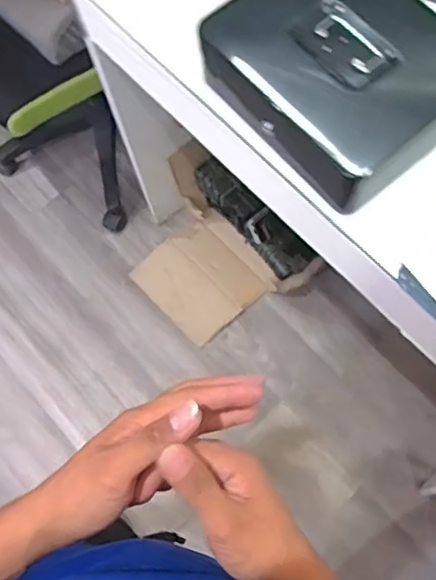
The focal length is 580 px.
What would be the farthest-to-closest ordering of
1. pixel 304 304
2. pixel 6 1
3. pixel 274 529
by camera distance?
1. pixel 304 304
2. pixel 6 1
3. pixel 274 529

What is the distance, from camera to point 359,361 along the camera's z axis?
1436 millimetres

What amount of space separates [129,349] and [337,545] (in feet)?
2.279

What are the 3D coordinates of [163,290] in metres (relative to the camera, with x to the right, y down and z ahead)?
(-0.141, 0.004, 1.528)

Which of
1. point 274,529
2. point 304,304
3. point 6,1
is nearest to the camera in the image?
point 274,529

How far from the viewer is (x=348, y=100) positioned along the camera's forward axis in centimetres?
70.5

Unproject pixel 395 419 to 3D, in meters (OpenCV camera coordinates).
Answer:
(0.435, 0.317, 1.370)

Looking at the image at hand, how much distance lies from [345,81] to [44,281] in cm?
105.4

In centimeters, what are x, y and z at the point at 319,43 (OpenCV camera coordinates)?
(12.3, -29.3, 72.2)

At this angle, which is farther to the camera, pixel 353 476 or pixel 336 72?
pixel 353 476

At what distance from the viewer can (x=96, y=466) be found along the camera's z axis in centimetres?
34.8

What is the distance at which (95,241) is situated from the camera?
5.201 ft

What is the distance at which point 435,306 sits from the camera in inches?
26.54

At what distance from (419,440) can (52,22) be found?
3.920 feet

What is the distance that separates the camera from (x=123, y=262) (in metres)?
1.565

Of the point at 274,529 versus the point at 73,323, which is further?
the point at 73,323

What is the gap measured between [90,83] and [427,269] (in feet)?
2.705

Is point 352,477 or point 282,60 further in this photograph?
point 352,477

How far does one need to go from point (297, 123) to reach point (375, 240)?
0.171 m

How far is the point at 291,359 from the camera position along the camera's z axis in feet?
4.686

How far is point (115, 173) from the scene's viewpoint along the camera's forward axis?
5.175 feet

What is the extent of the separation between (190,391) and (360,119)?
1.461 ft

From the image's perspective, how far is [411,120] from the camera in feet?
2.240
